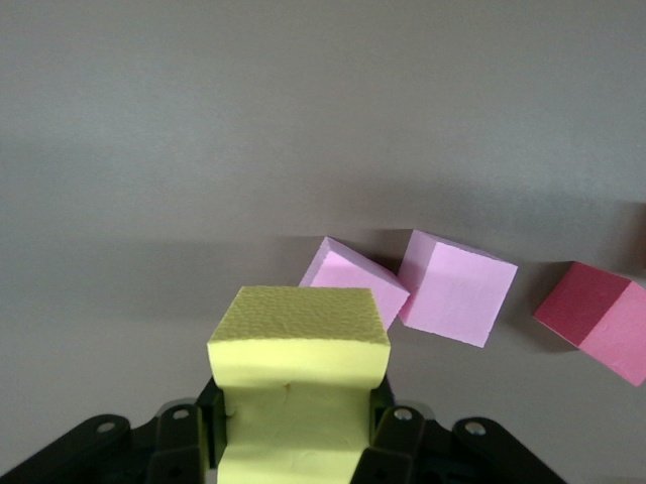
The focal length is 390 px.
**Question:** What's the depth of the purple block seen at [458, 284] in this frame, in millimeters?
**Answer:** 266

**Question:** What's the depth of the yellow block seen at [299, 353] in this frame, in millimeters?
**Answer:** 127

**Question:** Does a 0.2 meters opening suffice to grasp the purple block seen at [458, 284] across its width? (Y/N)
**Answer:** Y

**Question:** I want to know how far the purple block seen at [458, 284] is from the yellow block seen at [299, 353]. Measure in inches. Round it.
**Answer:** 7

